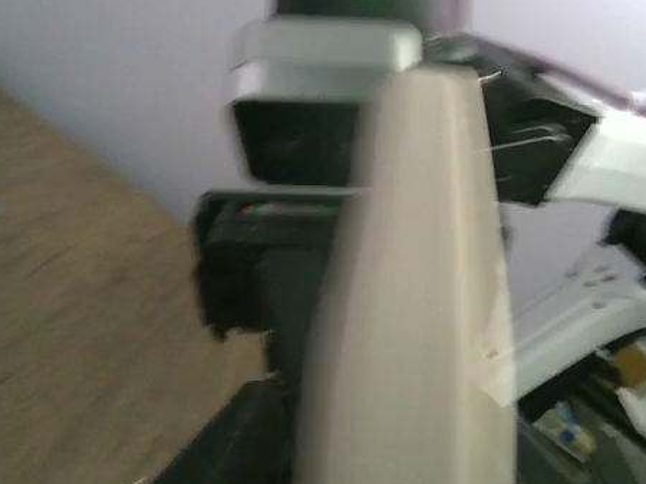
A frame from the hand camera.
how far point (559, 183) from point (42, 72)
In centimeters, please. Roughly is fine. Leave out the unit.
70
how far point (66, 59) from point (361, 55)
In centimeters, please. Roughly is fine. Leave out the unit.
72
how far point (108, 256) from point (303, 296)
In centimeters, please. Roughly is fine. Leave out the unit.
49
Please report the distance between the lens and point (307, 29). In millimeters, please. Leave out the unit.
132
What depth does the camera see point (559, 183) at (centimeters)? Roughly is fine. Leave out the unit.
28
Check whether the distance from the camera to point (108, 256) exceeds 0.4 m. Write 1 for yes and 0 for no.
1
